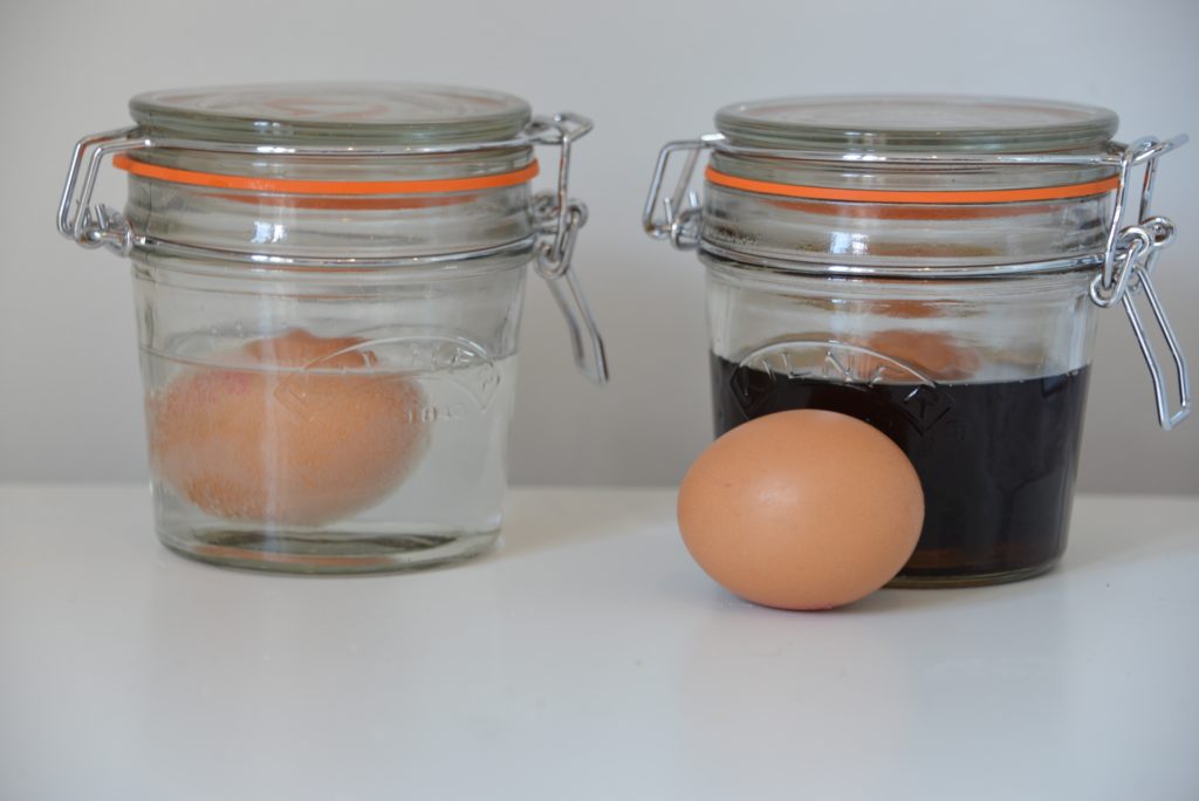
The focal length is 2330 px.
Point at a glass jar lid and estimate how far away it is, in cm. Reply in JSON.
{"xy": [335, 115], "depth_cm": 53.1}
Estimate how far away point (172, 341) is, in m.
0.54
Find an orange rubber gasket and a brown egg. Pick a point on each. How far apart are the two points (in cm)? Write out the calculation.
Orange rubber gasket: at (326, 186), depth ≈ 52.1 cm
Brown egg: at (287, 432), depth ≈ 53.1 cm
Gap in the image plane ≈ 5.6 cm
Depth gap = 53.1 − 52.1 = 1.0 cm
Total distance = √(gap in the image plane² + depth gap²) = √(5.6² + 1.0²) = 5.7 cm
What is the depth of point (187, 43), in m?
0.65
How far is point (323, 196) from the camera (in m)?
0.53
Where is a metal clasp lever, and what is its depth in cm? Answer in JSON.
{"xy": [562, 240], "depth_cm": 56.3}
